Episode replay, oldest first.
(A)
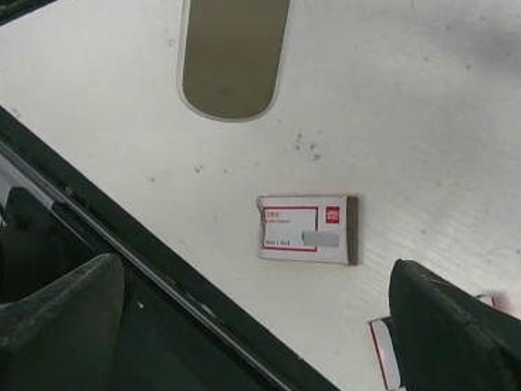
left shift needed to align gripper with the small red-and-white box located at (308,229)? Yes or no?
no

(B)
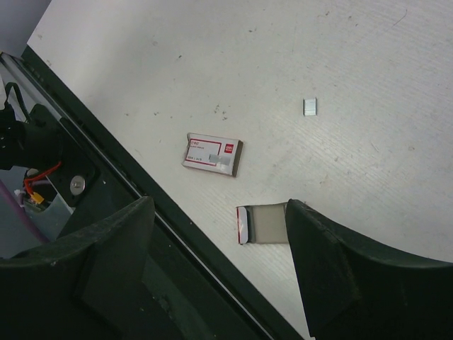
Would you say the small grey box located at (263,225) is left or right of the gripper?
Right, judging by the image.

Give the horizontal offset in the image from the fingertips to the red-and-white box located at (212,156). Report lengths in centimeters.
It comes to 1.1cm to the left.

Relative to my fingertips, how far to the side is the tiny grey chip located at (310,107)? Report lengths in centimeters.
8.9cm to the right, roughly.

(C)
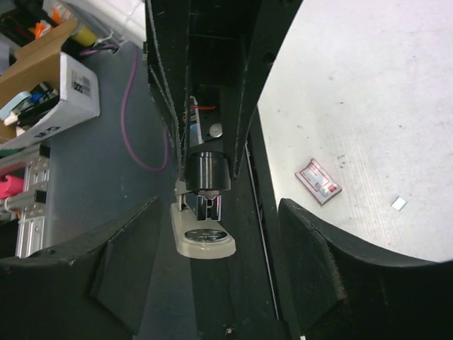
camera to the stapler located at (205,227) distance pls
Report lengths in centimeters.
18.3cm from the camera.

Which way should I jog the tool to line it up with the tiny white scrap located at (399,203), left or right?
The tiny white scrap located at (399,203)? right.

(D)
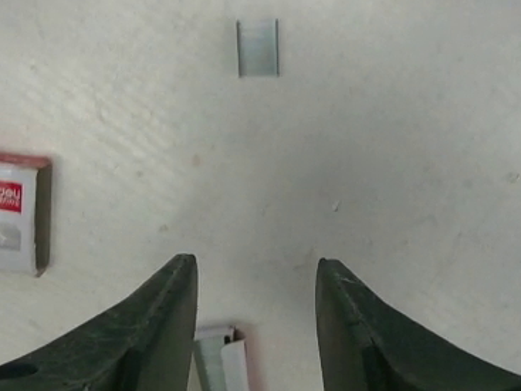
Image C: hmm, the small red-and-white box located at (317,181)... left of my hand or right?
That's right.

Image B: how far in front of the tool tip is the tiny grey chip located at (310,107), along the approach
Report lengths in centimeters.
About 14.8cm, forward only.

